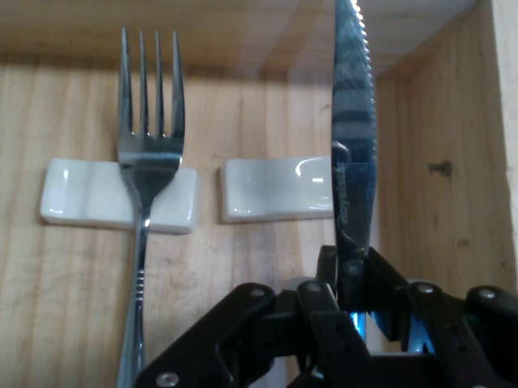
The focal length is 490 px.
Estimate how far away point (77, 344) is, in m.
0.24
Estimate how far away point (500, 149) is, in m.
0.19
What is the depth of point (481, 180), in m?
0.21
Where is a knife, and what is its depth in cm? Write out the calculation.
Pixel: (353, 145)
Edges: (332, 155), (375, 155)
Apparent size = 375 - 332 = 43 px
True size: about 1.4 cm
Distance from the camera = focal length * true size / apparent size = 490 * 1.4 / 43 = 16.0 cm
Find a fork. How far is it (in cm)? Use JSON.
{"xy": [150, 159], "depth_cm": 24.4}
